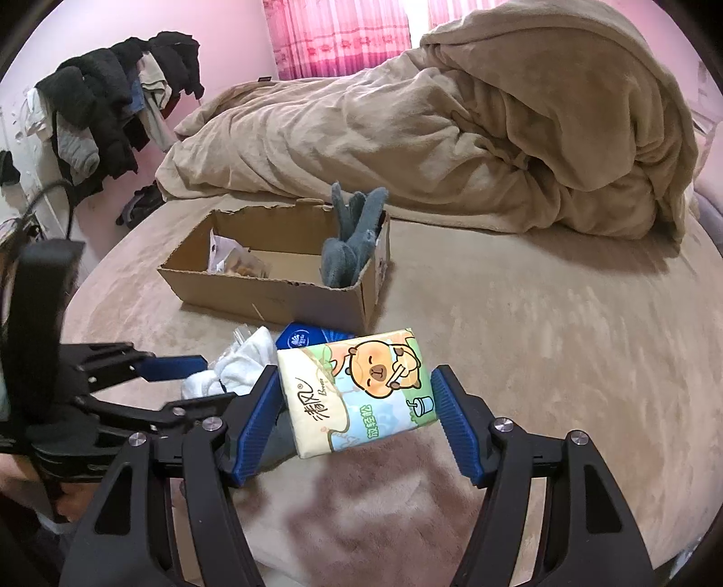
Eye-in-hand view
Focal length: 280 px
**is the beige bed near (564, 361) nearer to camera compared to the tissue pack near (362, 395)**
no

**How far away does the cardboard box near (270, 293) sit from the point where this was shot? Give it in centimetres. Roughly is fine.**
About 23cm from the camera.

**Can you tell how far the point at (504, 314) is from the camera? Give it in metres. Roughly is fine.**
The camera is 0.26m from the point at (504, 314).

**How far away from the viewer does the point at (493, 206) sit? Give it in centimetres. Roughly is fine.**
The depth is 35cm.

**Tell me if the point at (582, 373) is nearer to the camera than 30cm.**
yes

